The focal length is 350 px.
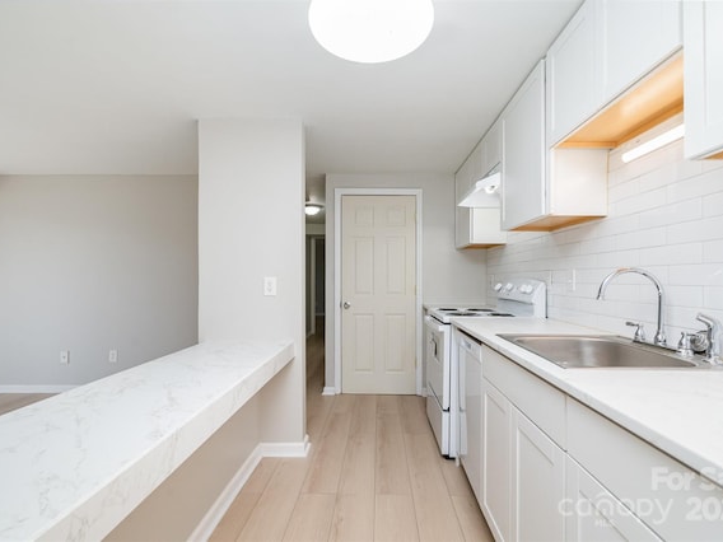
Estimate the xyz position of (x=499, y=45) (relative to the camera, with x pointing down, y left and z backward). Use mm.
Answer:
(-1053, -647, -1601)

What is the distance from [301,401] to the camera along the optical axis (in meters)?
2.43

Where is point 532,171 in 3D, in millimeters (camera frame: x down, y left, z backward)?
(-525, -904, -1797)

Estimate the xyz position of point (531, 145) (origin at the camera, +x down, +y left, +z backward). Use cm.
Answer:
(-66, -90, -180)

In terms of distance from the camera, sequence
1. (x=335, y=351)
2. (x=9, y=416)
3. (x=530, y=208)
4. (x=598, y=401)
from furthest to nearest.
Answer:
(x=335, y=351), (x=530, y=208), (x=9, y=416), (x=598, y=401)

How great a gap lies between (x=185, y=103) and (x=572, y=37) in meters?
2.16

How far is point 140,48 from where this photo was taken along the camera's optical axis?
172 cm

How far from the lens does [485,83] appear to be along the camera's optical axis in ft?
6.30

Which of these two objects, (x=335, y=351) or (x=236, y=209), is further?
(x=335, y=351)

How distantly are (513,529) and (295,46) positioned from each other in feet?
7.32

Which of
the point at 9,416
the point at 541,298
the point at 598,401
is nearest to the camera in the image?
the point at 598,401

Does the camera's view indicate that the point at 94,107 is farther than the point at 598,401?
Yes

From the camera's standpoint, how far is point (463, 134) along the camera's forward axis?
8.58 ft

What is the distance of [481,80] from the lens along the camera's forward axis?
74.6 inches

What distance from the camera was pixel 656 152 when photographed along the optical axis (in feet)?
4.51

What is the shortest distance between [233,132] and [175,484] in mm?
2068

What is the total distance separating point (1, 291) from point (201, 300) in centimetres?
314

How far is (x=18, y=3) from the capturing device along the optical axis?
1.47 meters

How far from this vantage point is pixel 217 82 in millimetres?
2003

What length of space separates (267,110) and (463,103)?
126 cm

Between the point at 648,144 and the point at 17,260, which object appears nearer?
the point at 648,144

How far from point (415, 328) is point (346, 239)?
1194 millimetres

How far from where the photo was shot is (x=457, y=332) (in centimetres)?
221
